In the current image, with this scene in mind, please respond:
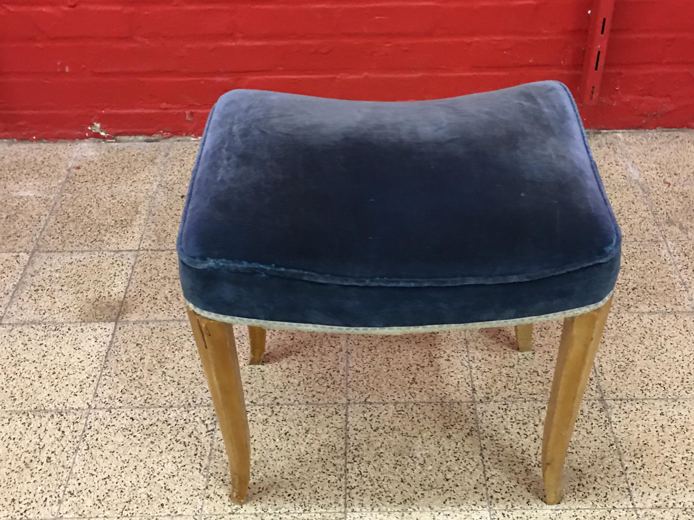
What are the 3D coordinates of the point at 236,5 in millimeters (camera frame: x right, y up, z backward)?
(-275, 634, -2017)

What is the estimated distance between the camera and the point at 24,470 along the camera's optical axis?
135 centimetres

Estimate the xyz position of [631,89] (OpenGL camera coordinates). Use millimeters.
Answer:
(766, 458, -2141)

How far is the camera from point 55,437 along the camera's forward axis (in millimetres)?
1407

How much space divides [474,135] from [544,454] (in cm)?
50

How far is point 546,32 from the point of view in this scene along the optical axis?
2049 millimetres

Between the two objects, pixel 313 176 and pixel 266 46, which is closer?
pixel 313 176

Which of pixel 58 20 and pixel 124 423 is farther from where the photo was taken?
pixel 58 20

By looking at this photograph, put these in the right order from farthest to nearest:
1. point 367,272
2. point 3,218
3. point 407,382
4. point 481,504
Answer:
point 3,218
point 407,382
point 481,504
point 367,272

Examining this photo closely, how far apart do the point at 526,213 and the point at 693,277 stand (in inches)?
34.8

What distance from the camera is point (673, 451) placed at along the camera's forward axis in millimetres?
1329

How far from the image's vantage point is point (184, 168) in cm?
212

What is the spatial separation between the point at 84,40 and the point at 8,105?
12.1 inches

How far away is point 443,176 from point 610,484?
61cm

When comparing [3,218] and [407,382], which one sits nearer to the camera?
[407,382]

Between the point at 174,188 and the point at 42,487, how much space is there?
3.00ft

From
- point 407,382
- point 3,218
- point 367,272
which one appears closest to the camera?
point 367,272

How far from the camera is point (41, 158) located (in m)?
2.17

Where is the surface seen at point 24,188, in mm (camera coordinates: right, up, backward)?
(-818, 182, -2057)

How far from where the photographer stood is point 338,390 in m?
1.48

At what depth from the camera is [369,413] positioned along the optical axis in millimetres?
1432

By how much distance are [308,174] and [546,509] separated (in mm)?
657

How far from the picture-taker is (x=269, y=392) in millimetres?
1484
